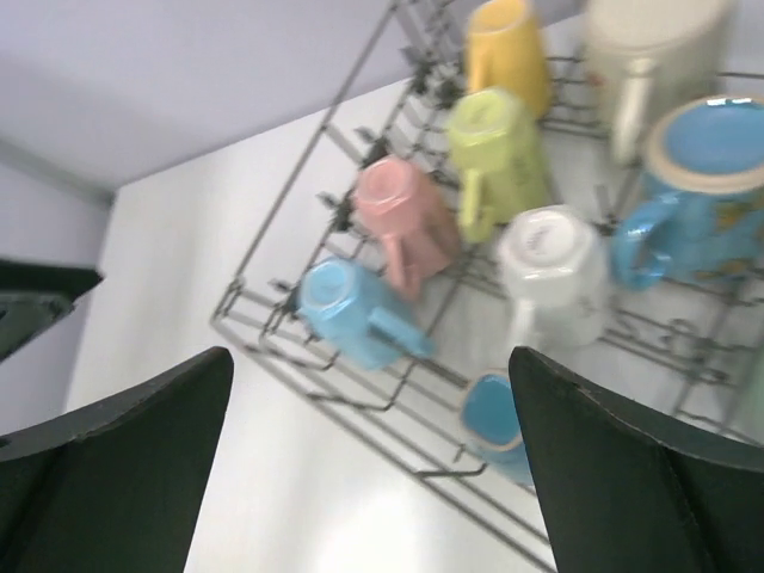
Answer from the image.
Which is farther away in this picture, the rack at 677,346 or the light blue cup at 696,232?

rack

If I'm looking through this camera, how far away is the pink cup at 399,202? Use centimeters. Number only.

40.5

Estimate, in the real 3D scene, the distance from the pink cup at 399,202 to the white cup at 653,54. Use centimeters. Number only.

21.9

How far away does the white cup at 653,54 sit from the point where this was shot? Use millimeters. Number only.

341

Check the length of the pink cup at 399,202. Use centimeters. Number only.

12.6

